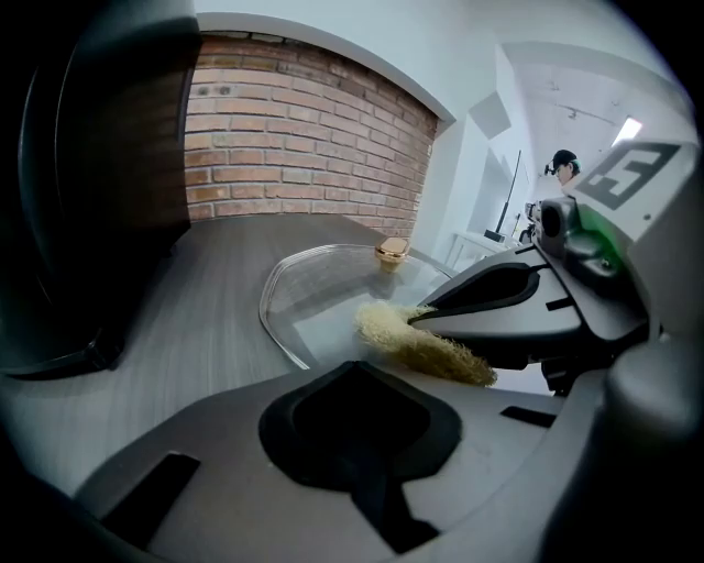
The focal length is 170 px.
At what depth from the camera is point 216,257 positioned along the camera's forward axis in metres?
0.244

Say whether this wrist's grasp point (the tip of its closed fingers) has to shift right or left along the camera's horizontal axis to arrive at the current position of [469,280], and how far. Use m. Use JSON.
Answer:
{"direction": "right", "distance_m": 0.077}

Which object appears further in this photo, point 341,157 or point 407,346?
point 341,157

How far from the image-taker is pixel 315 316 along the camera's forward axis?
169 mm

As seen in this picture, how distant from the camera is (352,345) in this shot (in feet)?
0.471

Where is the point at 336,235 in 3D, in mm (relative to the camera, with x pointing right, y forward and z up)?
(-44, 427, 116)

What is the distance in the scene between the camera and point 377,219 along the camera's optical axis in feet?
2.854

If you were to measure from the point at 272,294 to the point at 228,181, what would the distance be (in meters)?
0.533

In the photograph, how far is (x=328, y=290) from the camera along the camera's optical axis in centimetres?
21.3

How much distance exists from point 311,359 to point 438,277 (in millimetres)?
272

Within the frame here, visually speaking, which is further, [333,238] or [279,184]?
[279,184]

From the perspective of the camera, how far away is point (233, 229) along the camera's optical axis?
38.4cm

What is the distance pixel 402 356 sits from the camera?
0.320ft

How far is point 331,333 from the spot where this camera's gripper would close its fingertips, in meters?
0.051

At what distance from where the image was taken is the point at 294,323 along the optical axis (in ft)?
0.511

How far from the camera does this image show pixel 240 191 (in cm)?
47.2

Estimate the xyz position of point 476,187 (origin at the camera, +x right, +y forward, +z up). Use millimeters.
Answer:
(875, 921, 653)

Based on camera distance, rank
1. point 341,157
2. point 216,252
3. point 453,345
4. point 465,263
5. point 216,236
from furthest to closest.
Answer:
1. point 465,263
2. point 341,157
3. point 216,236
4. point 216,252
5. point 453,345

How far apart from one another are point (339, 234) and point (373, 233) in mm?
125

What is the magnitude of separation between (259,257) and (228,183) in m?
0.422

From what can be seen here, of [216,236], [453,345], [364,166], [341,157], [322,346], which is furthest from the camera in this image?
[364,166]

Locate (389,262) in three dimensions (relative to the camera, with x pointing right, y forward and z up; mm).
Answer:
(39, 172, 19)

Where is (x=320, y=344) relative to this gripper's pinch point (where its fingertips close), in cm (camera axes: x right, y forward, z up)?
(-3.6, 3.0, -0.4)

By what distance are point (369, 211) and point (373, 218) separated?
5.2 centimetres

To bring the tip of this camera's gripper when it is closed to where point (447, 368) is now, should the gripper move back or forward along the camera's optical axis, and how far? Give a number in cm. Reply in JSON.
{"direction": "back", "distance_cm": 3.1}

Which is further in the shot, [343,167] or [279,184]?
[343,167]

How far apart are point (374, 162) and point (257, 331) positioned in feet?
2.745
